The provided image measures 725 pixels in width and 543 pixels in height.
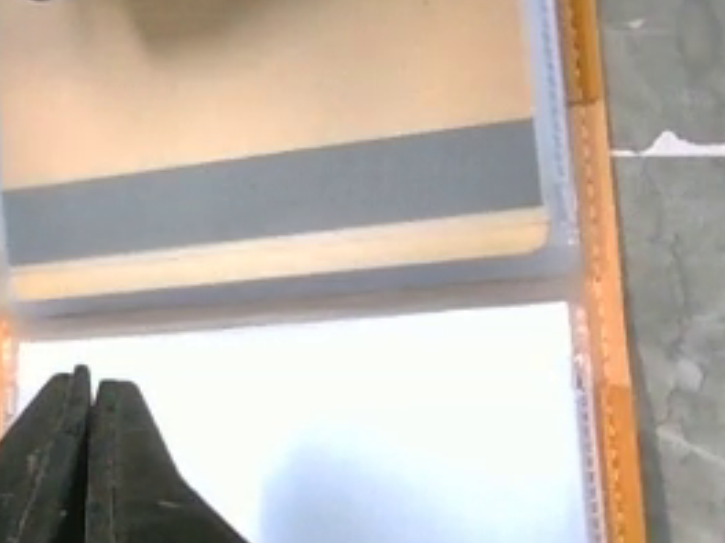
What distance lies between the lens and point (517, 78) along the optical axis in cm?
17.8

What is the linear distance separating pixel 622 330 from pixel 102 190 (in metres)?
0.082

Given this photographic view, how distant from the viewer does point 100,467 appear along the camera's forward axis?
108 mm

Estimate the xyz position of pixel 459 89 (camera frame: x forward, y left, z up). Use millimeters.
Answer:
(179, -13, 27)

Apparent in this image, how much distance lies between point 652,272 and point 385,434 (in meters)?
0.046

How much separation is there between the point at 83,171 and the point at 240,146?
2.7 centimetres

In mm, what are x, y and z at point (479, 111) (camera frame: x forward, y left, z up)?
(179, -16, 23)

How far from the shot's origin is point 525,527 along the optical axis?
0.179 m

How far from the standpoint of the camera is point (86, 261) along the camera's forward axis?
19.0 cm

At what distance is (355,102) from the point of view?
7.16 inches

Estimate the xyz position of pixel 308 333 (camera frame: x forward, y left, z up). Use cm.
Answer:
(18.4, 0.9, -0.9)

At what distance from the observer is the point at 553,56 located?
178mm

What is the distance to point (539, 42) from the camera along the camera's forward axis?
17.7 cm

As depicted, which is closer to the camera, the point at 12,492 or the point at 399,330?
the point at 12,492

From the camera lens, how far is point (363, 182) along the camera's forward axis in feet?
0.597

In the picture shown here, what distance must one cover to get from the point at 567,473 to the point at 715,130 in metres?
0.055

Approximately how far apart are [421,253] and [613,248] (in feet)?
0.093

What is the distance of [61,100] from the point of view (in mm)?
190

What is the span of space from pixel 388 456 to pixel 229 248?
4.0cm
